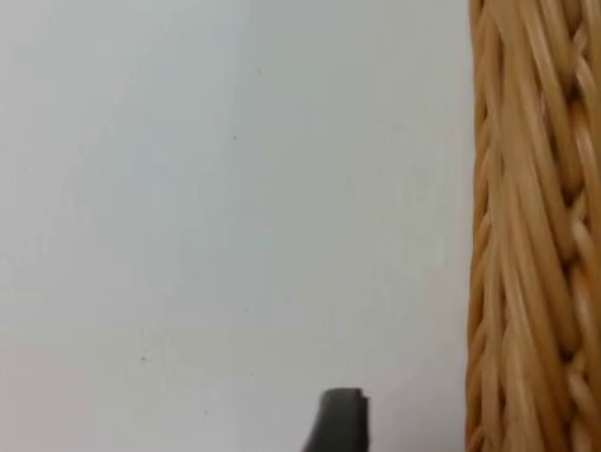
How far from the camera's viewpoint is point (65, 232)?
0.546 feet

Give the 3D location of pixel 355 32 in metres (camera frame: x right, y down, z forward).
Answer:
(0.013, -0.046, 0.186)

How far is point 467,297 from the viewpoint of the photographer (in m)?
0.182

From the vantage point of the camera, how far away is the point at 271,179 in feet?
0.574

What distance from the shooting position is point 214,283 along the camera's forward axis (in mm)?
169

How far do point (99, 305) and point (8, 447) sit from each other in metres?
0.033

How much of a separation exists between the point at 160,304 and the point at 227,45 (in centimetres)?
6.1

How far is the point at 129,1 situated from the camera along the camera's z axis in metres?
0.174

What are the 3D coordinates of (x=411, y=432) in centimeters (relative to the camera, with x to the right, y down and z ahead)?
(2.5, 4.7, 17.7)

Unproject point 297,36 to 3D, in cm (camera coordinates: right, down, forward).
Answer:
(-0.1, -4.5, 18.4)

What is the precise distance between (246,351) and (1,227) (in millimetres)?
57

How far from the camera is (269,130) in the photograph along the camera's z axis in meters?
0.177

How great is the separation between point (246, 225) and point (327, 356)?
0.034 meters

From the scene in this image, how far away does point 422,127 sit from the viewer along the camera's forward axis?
185mm

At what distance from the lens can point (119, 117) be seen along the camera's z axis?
17.1 centimetres

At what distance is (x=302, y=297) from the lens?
174 millimetres

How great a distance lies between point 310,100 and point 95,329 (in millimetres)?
70

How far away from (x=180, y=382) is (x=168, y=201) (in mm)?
39
